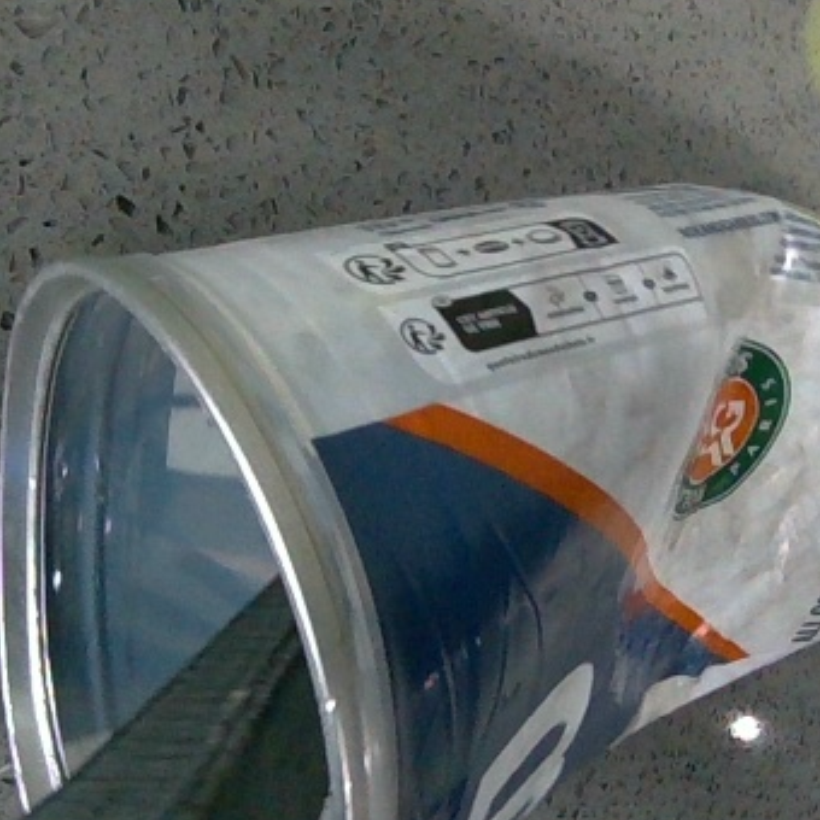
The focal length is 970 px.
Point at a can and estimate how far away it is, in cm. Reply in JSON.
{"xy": [567, 459], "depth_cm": 9.9}
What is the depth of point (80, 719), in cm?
12.3
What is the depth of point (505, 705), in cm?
9.1
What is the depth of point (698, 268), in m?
0.129
